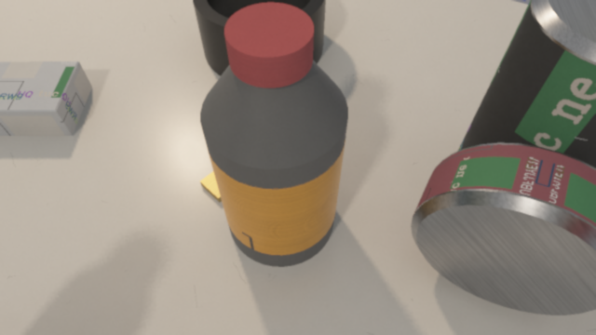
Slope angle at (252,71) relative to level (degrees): 90°
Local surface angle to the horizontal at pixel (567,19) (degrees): 1°
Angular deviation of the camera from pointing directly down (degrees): 36°
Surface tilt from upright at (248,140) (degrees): 34°
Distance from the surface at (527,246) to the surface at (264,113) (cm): 11 cm
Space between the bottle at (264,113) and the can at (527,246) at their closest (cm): 4 cm
